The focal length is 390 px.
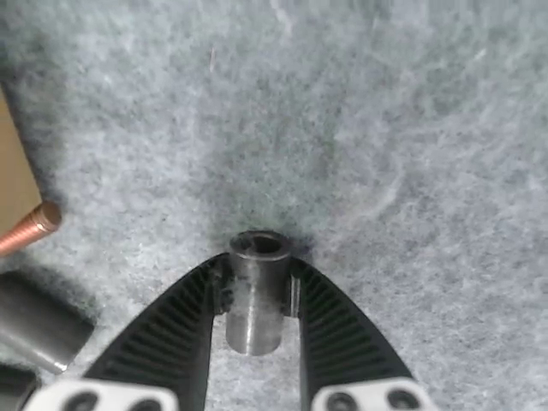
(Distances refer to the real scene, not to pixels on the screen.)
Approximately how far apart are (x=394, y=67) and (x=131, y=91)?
68 mm

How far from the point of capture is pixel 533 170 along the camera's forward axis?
0.106m

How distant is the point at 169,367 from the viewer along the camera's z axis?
8.3 centimetres

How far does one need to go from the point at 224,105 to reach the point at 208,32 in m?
0.018

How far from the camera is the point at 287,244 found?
111 millimetres

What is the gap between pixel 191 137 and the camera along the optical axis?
0.349 ft

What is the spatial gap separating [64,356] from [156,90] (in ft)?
0.290

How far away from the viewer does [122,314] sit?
0.134 metres

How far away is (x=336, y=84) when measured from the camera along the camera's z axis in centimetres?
9.8

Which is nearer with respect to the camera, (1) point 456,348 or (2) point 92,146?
(2) point 92,146

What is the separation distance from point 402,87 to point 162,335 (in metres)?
0.084

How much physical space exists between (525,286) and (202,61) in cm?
11.7

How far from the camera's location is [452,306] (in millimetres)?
126

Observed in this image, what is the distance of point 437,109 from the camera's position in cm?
10.0

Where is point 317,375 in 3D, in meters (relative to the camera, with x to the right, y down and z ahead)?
(0.007, 0.036, 0.082)

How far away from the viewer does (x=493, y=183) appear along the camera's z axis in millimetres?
108

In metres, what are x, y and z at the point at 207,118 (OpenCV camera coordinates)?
(-0.020, -0.024, 0.104)

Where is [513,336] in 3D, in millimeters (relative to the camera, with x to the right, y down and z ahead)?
(78, 44, 131)

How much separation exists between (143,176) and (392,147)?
71 millimetres

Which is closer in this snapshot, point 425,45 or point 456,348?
point 425,45

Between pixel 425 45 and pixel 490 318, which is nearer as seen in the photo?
pixel 425 45
